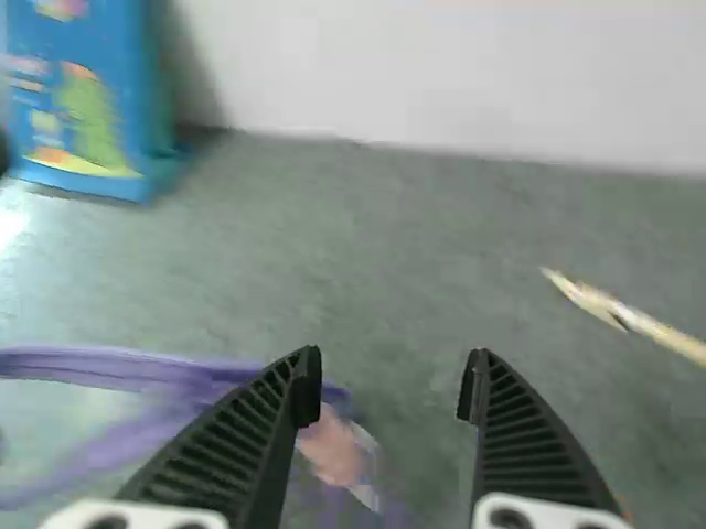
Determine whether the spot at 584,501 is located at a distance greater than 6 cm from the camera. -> yes
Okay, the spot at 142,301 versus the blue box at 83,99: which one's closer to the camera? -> the spot at 142,301
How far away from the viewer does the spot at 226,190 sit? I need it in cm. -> approx. 46 cm
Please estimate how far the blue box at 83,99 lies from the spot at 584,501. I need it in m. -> approx. 0.53 m
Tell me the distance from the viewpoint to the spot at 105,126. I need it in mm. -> approx. 476 mm
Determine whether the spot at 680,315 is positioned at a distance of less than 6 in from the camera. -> no
